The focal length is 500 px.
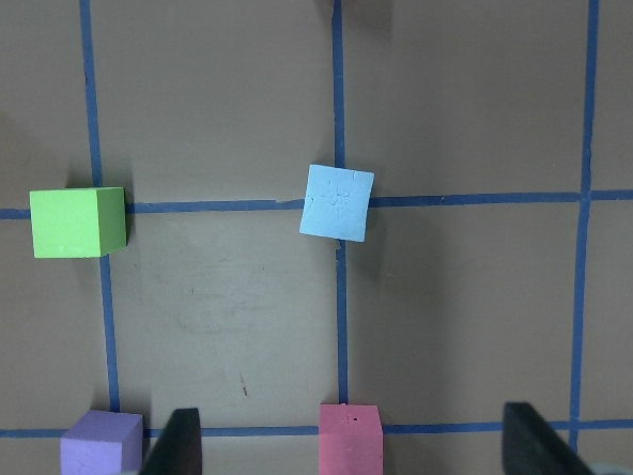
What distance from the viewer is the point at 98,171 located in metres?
0.49

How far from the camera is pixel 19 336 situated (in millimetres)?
510

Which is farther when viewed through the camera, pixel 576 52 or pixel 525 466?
pixel 576 52

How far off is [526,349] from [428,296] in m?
0.12

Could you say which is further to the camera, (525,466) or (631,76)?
(631,76)

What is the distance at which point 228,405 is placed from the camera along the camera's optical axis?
0.52m

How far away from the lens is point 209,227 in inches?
19.48

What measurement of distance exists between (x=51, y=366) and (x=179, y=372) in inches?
5.27

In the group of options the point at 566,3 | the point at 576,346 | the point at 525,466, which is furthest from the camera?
the point at 576,346

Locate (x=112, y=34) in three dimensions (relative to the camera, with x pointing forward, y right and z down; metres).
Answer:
(0.472, -0.195, -0.194)

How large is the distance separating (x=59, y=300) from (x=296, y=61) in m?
0.34

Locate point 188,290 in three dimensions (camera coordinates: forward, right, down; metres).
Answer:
(0.503, -0.130, 0.054)

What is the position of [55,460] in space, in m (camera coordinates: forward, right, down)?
(0.526, -0.281, 0.239)

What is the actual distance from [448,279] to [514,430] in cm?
37.3

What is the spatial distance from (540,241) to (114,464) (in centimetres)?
46.6

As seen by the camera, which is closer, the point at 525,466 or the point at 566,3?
the point at 525,466

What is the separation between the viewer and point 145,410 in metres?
0.52

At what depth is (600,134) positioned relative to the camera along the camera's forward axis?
1.584 ft

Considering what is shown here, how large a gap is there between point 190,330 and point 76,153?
209mm

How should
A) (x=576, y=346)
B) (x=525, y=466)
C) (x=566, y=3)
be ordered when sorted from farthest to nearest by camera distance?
(x=576, y=346), (x=566, y=3), (x=525, y=466)

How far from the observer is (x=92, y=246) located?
443 mm

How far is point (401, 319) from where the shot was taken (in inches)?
19.92

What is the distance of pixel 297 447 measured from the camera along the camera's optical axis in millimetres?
524
